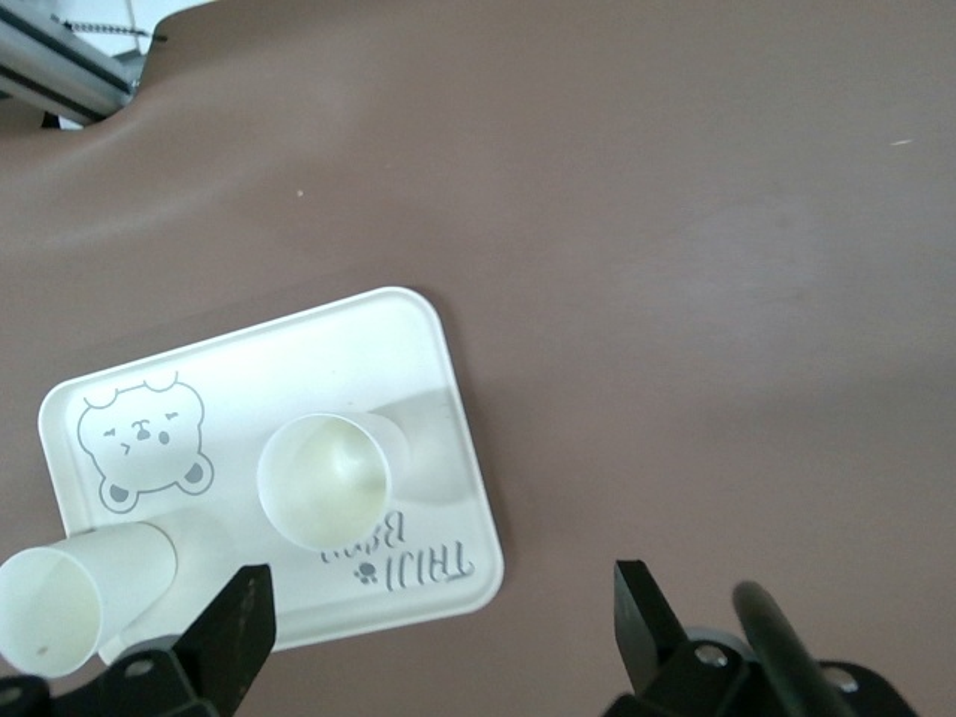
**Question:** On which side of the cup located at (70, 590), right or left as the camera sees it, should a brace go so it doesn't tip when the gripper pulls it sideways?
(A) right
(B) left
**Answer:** A

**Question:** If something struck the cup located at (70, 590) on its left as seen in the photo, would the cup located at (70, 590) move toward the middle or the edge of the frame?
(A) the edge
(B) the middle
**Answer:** B

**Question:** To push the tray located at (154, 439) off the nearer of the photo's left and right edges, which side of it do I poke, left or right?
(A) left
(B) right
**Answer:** B

